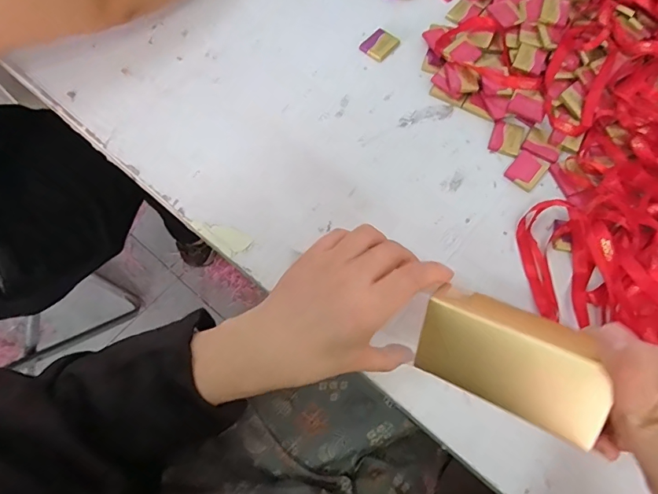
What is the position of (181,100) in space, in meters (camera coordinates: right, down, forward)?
(-0.157, -0.158, 0.488)

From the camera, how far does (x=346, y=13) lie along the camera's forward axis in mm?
537

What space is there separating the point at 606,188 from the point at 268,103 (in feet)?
1.164

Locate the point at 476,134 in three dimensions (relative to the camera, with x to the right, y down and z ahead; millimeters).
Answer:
(160, -122, 470)

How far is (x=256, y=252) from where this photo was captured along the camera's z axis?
1.374 feet

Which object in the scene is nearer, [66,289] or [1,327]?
[66,289]

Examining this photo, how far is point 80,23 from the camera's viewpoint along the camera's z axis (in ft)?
1.452

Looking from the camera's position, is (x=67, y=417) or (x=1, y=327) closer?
(x=67, y=417)

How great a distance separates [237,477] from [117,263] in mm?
945

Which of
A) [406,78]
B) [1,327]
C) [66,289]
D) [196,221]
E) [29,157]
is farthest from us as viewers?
[1,327]

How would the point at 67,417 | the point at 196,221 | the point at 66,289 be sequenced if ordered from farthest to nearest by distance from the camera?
the point at 66,289 → the point at 196,221 → the point at 67,417

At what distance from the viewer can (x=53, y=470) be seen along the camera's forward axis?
297 mm

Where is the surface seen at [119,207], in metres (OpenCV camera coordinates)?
(-0.334, -0.064, 0.736)

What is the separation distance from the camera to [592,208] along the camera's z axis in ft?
1.316

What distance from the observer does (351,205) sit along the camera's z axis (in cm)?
43.6

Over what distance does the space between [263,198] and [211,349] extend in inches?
7.48

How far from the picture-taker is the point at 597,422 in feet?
0.773

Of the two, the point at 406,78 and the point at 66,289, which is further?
the point at 66,289

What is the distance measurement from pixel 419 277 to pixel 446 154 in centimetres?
22.8

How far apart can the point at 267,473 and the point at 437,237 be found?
0.950 feet

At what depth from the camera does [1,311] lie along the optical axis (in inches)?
26.27

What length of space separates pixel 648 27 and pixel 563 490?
512 mm

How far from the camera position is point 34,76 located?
19.61 inches
